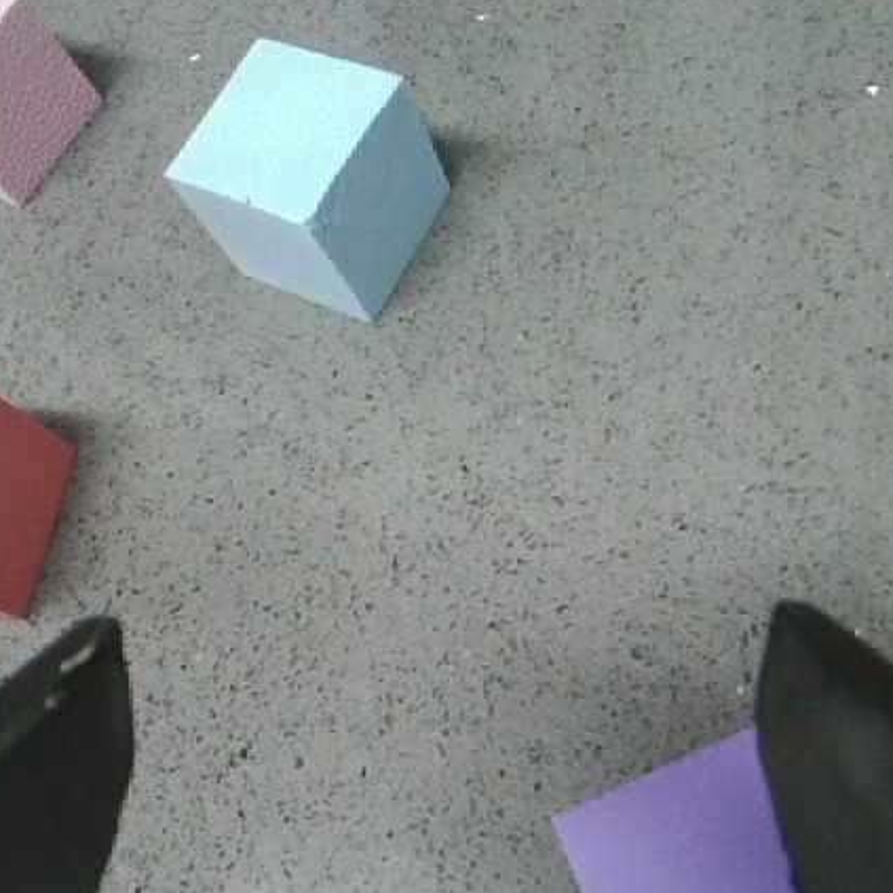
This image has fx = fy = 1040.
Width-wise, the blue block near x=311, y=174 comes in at 8.3 centimetres.
